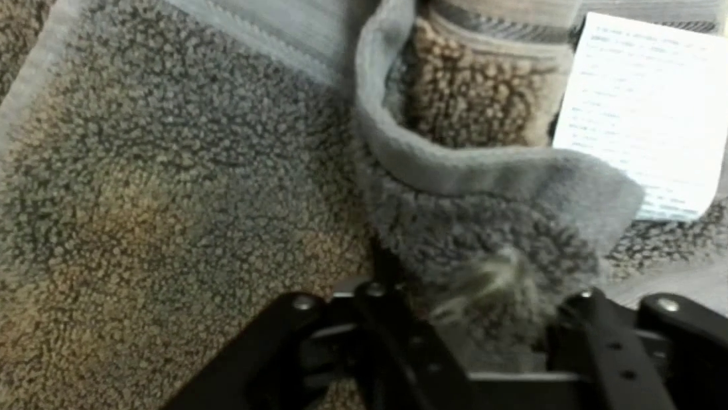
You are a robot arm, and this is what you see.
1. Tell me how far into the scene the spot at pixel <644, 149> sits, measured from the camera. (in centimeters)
16.3 cm
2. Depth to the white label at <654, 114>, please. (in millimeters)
162 mm
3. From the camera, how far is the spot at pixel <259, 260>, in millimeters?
175 mm
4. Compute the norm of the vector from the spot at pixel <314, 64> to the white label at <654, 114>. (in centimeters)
11.5 cm
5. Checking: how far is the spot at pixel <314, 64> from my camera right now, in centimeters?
16.5 cm
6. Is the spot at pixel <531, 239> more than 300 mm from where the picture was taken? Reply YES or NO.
NO
